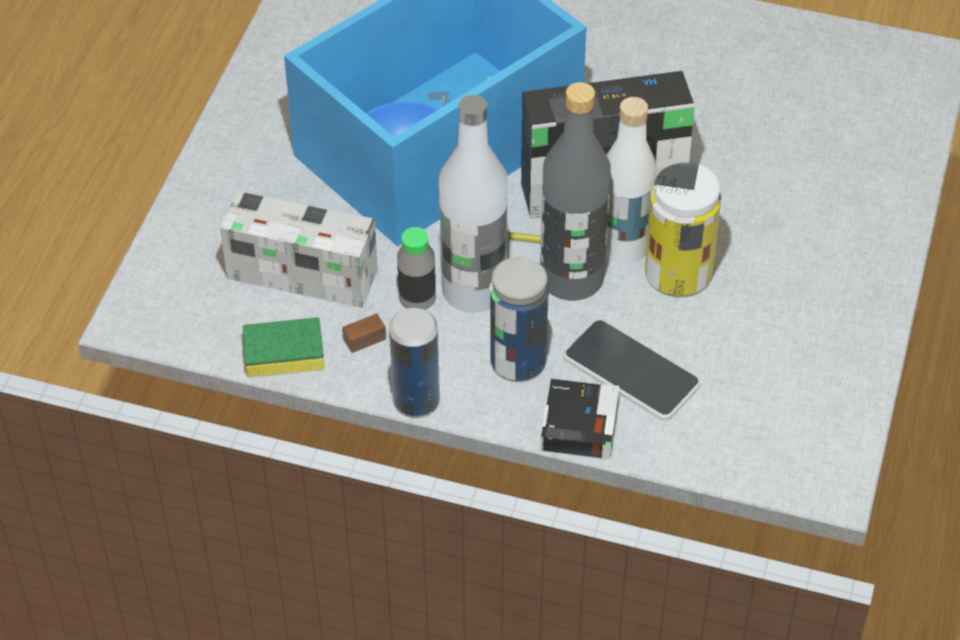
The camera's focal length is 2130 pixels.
(1) depth from camera for the point at (703,266)
Give it in m.
Solution: 2.45
(2) Depth of the can at (414,362) from the viewer? Give it in m.
Solution: 2.30
(3) the depth at the jar at (682,229)? Give it in m.
Solution: 2.39
(4) From this vantage point, how far off is the box at (300,248)? Give it in m.
Solution: 2.42
